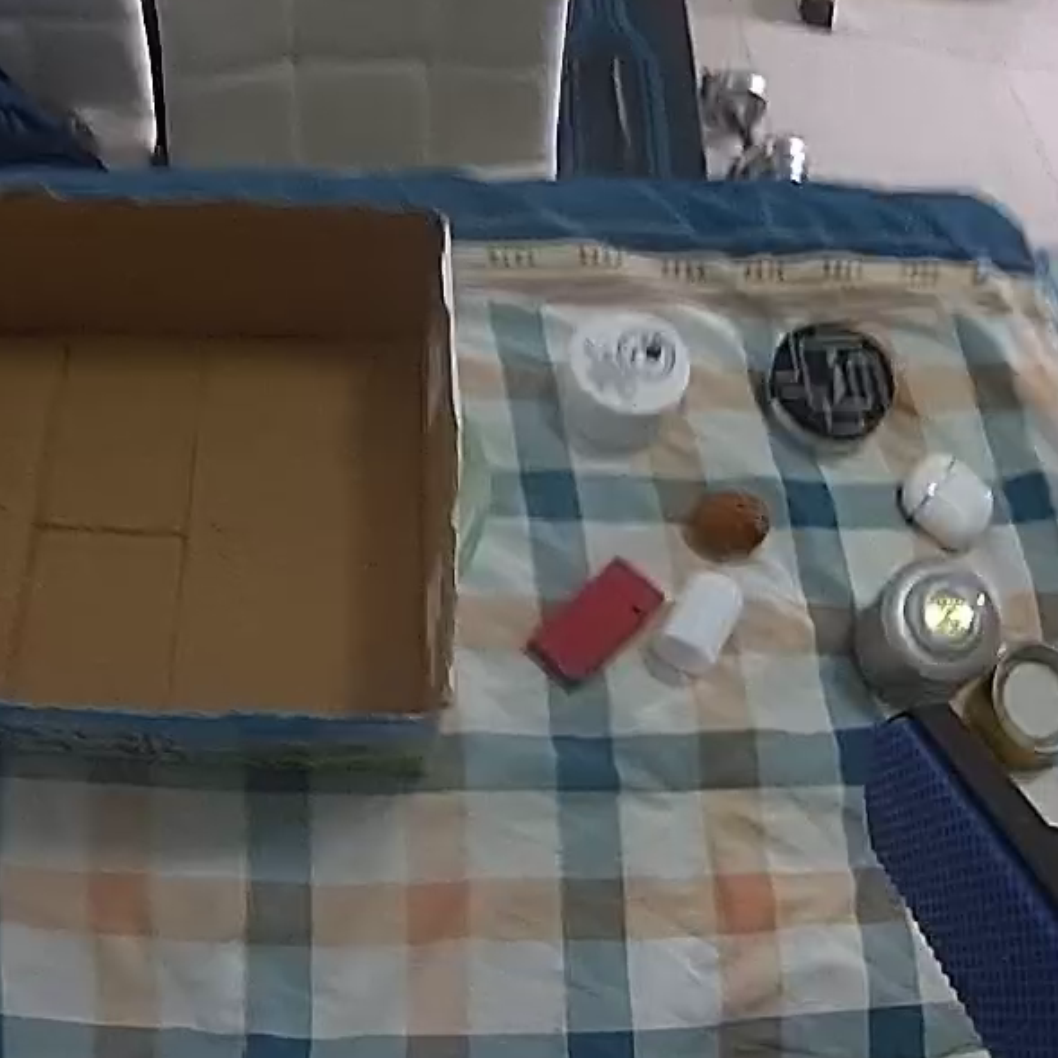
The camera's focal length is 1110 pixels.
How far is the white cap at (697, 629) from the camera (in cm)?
55.5
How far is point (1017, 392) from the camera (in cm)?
60.4
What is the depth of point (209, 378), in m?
0.605
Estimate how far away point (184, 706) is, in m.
0.505
